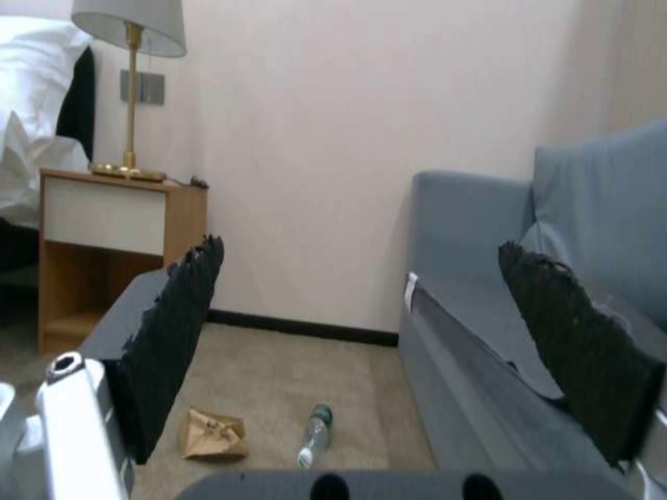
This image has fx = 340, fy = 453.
**Question:** Distance of the brown paper bag from the lens, in centimetres?
**Answer:** 75.6 centimeters

**Question:** Sanity check: how long is the brown paper bag really, in centimetres?
**Answer:** 15.6 centimeters

**Question:** What is the depth value of the small bottle, in centimetres?
**Answer:** 83.0 centimeters

